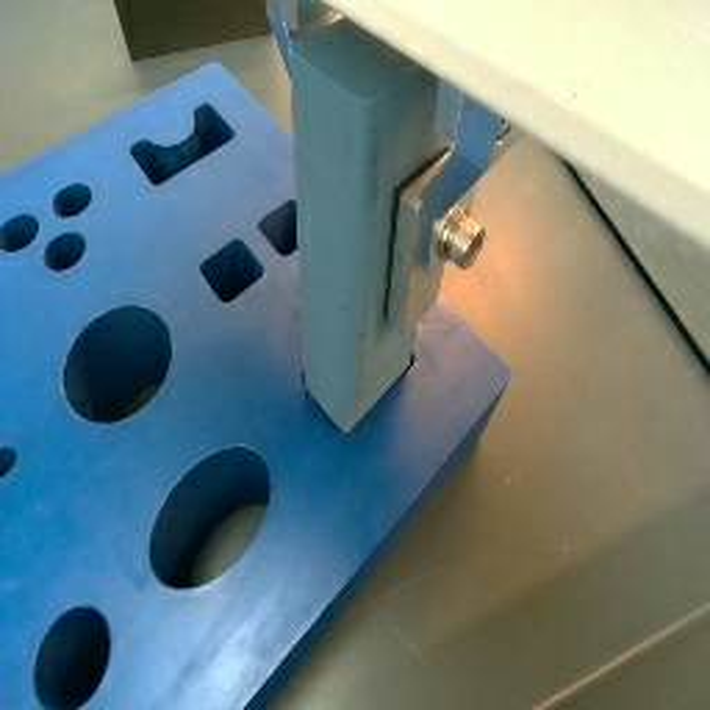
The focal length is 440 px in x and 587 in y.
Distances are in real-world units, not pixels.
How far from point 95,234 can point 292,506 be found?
0.14 metres

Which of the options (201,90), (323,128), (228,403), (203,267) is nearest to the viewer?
(323,128)

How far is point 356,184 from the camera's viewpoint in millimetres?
112

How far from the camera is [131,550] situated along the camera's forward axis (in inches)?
5.84

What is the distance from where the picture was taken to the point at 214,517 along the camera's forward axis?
0.19 m

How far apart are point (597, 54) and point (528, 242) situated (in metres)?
0.23

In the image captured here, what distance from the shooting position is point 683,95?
0.207ft

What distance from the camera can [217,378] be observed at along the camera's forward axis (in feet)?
0.58

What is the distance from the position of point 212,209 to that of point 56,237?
0.240 feet

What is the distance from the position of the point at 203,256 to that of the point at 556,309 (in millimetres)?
204

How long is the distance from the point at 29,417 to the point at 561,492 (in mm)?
239

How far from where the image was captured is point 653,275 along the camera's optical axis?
271mm

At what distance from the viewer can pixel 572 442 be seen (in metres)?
0.23

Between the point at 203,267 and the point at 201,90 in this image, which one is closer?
the point at 203,267

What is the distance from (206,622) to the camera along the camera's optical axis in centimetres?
14.0

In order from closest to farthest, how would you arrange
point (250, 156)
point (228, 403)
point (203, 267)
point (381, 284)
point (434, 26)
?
point (434, 26) → point (381, 284) → point (228, 403) → point (203, 267) → point (250, 156)

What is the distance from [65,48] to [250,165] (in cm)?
25.0

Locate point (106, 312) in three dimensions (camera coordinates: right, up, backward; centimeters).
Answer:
(-10.5, 1.5, -18.9)

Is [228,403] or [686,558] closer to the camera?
[228,403]

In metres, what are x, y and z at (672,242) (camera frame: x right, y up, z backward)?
(0.200, 0.053, -0.264)

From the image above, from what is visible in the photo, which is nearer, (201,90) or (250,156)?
(250,156)

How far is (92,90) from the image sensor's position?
33.6 centimetres

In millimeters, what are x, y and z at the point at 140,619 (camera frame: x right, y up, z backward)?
(-67, -64, -140)
